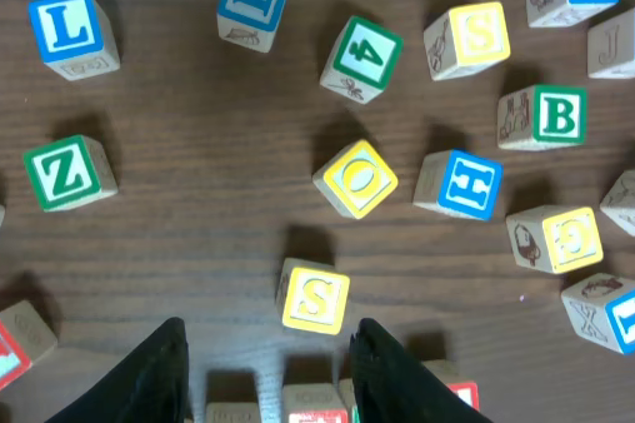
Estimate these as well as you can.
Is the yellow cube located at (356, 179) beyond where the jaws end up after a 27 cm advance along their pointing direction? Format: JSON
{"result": false}

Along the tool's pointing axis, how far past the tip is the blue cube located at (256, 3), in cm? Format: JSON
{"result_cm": 15.1}

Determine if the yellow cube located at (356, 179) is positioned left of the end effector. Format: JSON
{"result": false}

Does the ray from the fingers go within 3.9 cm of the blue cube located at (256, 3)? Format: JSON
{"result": false}

